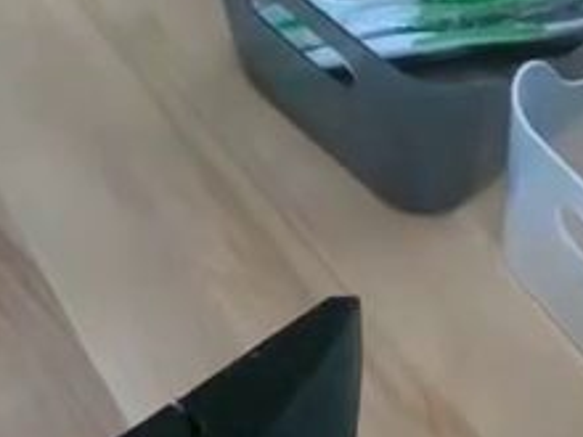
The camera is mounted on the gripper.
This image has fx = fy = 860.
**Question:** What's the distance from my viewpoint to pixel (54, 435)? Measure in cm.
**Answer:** About 28.3 cm

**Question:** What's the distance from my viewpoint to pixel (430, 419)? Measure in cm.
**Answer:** About 27.7 cm

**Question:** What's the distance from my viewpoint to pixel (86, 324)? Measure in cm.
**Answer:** About 30.5 cm

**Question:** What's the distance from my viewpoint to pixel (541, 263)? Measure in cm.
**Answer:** About 27.6 cm

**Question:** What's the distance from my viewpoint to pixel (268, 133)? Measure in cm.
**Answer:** About 34.8 cm

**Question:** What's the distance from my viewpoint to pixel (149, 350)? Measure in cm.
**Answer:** About 29.8 cm

